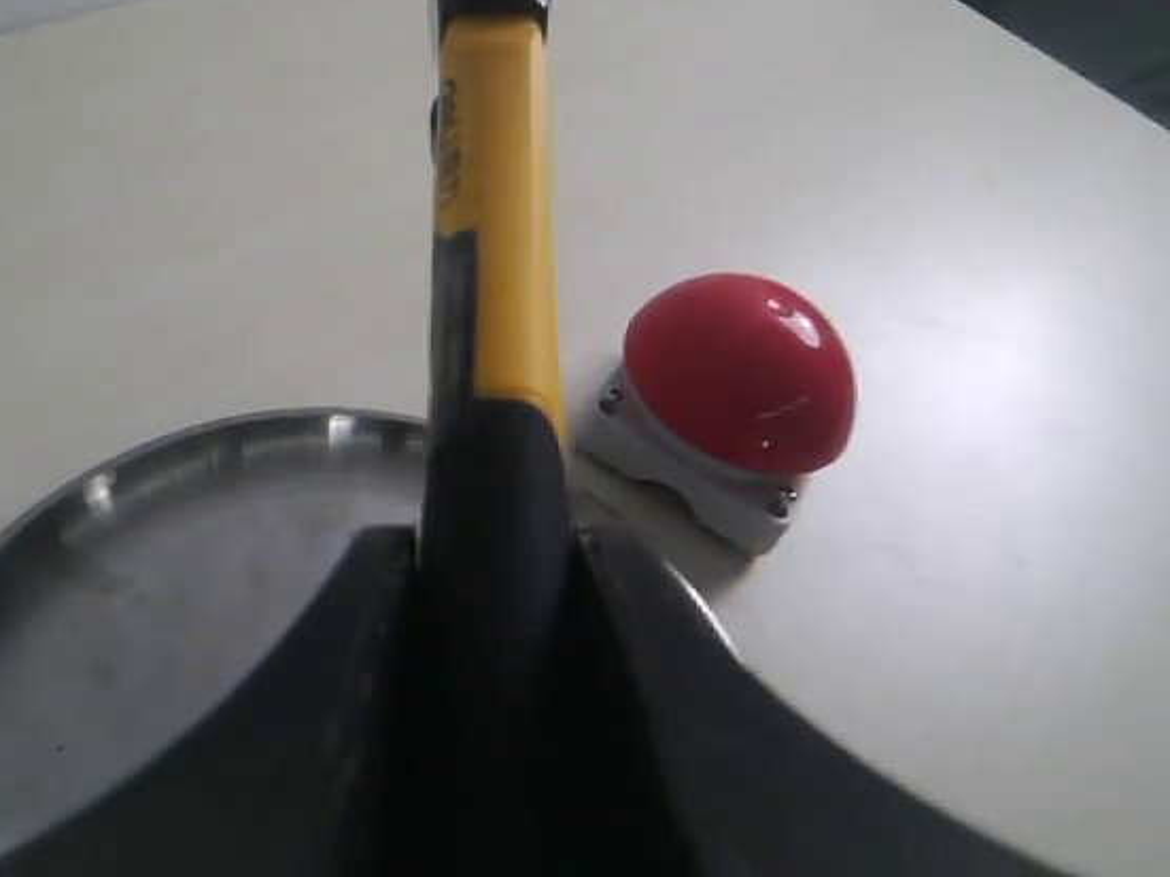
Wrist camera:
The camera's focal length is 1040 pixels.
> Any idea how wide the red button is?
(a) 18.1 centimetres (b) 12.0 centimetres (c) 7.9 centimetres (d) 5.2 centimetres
c
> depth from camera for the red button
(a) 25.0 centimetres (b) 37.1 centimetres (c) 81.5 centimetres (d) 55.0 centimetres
b
